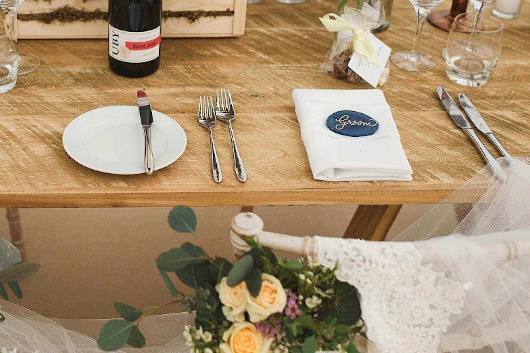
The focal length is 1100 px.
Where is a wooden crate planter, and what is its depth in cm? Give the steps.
Pixel: (178, 8)
Opposite edges: (20, 15), (245, 4)
Size in pixels = sqrt((245 - 20)**2 + (15 - 4)**2) = 225 px
True size ~ 35.2 cm
Depth = focal length * true size / size in pixels = 1100 * 35.2 / 225 = 172.1 cm
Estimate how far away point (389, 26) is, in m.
1.765
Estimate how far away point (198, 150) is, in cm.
146.1
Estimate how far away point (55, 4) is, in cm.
171.8
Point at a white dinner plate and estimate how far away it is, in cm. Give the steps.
Pixel: (121, 140)
Opposite edges: (62, 138), (185, 141)
Size in pixels = sqrt((185 - 62)**2 + (141 - 138)**2) = 123 px
True size ~ 16.4 cm
Depth = focal length * true size / size in pixels = 1100 * 16.4 / 123 = 146.7 cm
